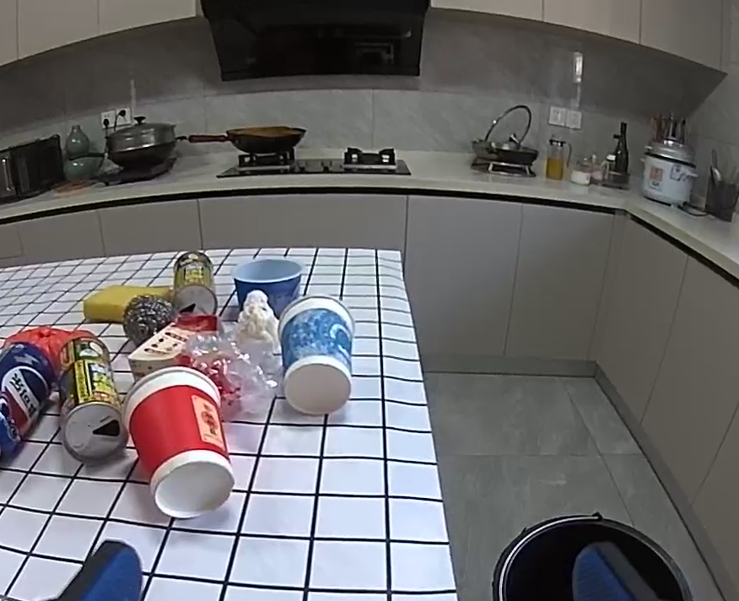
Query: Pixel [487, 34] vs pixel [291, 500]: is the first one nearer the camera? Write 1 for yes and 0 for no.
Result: 0
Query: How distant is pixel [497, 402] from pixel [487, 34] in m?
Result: 1.65
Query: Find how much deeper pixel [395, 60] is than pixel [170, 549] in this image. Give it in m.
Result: 1.85
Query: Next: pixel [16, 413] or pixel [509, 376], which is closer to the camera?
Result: pixel [16, 413]
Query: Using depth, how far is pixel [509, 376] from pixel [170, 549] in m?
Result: 2.03
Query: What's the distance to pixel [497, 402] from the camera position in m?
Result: 1.99
